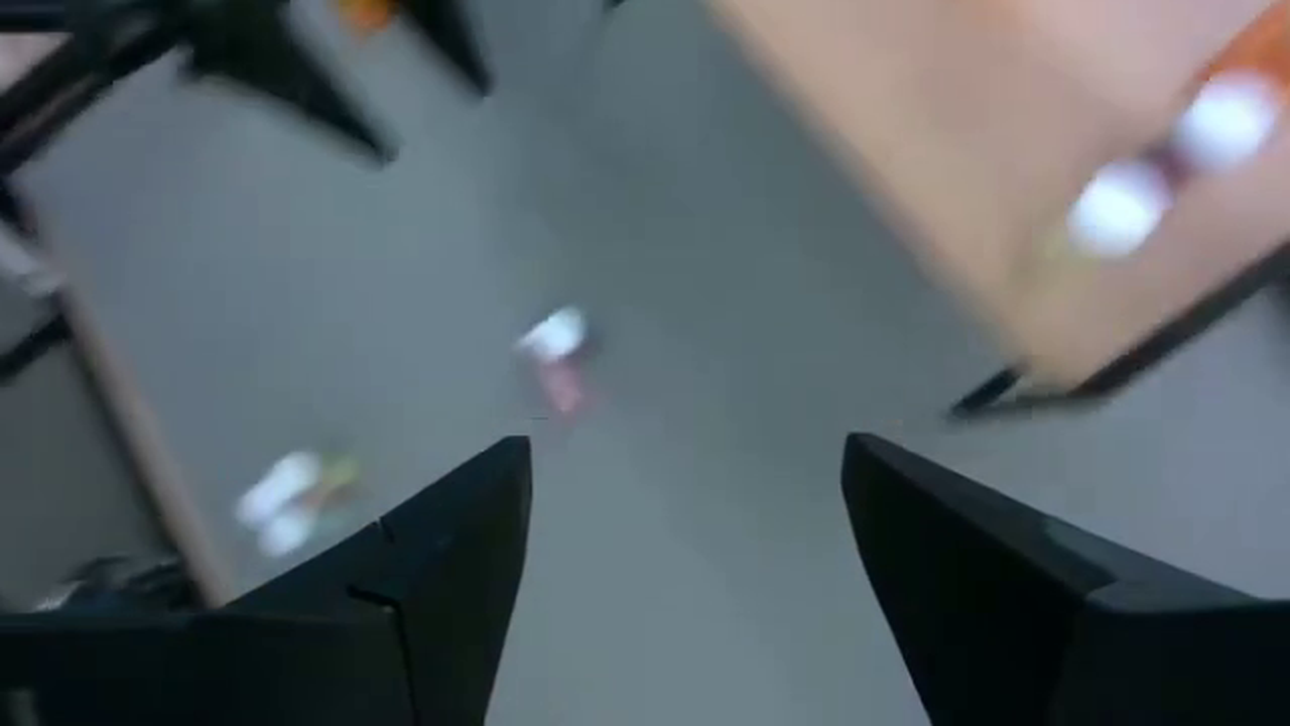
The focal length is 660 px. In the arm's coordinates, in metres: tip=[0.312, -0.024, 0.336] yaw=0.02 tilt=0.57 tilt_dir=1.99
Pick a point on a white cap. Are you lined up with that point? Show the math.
White cap: at (1125, 200)
Where the gripper would land: (780, 471)
Error right in the image ≈ 0.129 m
Error up in the image ≈ 0.092 m
Image right, in the arm's axes = (cos(yaw), sin(yaw)) = (cos(0.02), sin(0.02)) = (1.000, 0.020)
Image up, in the arm's axes = (-sin(yaw), cos(yaw)) = (-0.020, 1.000)
Move = error right × image right + error up × image up = 0.129 × (1.000, 0.020) + 0.092 × (-0.020, 1.000) = (0.127, 0.095) m
New position = tip + move = (0.312, -0.024) + (0.127, 0.095) = (0.439, 0.071) m
Length of the move = √(0.127² + 0.095²) = 0.159 m
Lined up (within 0.02 m)? 0.159 ≥ 0.02, so no
